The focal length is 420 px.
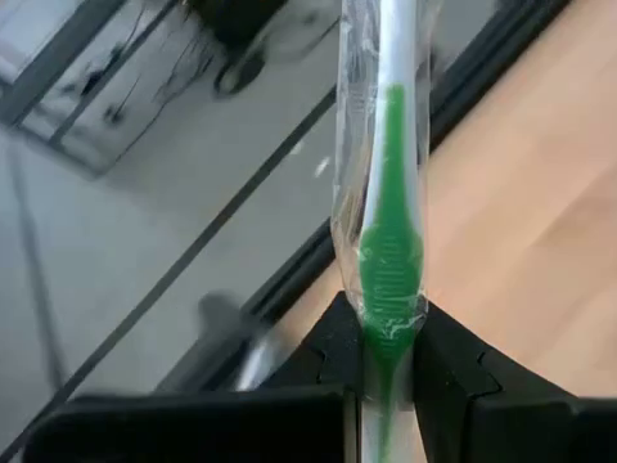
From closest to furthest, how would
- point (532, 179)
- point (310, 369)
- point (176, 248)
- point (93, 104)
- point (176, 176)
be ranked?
point (310, 369) < point (532, 179) < point (176, 248) < point (176, 176) < point (93, 104)

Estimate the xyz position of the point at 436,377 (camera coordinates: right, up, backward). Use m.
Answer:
(0.022, -0.026, -0.071)

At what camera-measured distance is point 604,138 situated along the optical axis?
26.6cm

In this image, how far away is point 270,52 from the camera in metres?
2.107

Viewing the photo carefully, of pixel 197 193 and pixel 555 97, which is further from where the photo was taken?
pixel 197 193

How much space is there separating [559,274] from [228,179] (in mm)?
1716

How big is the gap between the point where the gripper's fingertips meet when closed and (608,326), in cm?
19.4

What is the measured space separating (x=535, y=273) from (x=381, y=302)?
223 millimetres

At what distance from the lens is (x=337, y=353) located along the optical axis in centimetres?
7.2

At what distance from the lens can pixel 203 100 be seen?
7.380 ft

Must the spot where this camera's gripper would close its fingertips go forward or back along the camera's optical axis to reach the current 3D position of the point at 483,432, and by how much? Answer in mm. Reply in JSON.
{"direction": "back", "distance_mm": 56}

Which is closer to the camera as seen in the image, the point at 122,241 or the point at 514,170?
the point at 514,170

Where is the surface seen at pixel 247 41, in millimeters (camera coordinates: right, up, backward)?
(-321, 1012, -2260)

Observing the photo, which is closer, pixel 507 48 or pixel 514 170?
pixel 514 170

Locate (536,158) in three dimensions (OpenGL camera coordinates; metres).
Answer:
(0.164, 0.052, -0.286)

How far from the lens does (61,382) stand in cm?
188.3

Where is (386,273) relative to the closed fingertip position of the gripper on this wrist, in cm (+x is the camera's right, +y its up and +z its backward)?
(-0.5, 1.2, 3.2)

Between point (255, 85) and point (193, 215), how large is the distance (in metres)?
0.703

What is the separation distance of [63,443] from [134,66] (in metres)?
3.013

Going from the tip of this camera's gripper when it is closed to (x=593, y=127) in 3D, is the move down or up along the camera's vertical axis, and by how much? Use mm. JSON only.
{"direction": "up", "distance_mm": 93}

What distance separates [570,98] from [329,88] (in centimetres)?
155.1

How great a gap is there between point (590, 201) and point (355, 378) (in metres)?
0.264

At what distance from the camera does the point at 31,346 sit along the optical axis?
6.940 ft

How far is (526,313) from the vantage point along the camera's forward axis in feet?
0.818

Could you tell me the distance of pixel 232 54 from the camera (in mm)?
2296

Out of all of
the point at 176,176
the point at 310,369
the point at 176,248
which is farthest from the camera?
the point at 176,176

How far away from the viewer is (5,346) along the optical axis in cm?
223.1
